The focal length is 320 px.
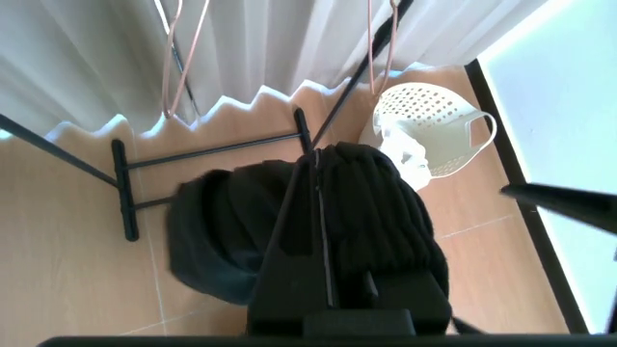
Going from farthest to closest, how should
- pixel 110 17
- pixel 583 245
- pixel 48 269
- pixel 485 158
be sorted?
pixel 485 158 → pixel 583 245 → pixel 48 269 → pixel 110 17

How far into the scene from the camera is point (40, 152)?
1229 millimetres

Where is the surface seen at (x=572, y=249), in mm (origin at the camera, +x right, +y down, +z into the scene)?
(1142, 329, 1352)

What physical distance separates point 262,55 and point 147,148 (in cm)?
61.2

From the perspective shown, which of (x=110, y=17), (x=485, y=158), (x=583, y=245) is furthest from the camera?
(x=485, y=158)

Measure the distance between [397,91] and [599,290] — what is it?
1163 millimetres

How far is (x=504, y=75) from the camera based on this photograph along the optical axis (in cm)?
149.3

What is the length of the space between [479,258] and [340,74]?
105.2cm

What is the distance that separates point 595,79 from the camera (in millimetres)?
1150

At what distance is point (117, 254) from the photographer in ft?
3.866

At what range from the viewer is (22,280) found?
43.28 inches

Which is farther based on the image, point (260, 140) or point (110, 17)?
point (260, 140)

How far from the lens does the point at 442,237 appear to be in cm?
143.9

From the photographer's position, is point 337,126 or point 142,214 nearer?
point 142,214

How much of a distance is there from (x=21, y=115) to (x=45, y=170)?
0.244 m

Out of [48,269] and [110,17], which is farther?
[48,269]

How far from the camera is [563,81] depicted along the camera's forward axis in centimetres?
125.2

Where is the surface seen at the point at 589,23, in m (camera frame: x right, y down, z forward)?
(1.014, -0.538, 1.134)

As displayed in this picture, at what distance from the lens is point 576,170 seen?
1.277 m

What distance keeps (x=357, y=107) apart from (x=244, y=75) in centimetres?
60.1

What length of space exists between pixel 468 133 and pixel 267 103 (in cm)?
85.9

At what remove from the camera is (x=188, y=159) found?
1.321m

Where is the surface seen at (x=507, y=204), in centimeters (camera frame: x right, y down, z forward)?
(98.8, 15.7, 155.1)
